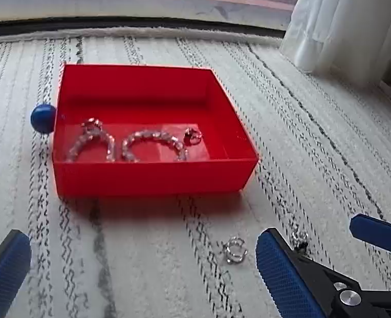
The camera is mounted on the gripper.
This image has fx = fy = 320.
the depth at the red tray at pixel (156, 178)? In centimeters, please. 29.6 centimeters
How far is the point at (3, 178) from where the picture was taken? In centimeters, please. 28.6 centimeters
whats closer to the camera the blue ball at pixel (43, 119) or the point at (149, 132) the blue ball at pixel (43, 119)
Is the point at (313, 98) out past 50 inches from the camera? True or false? false
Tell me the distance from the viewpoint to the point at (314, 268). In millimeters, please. 92 millimeters
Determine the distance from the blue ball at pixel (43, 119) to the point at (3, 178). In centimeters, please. 7.8 centimeters
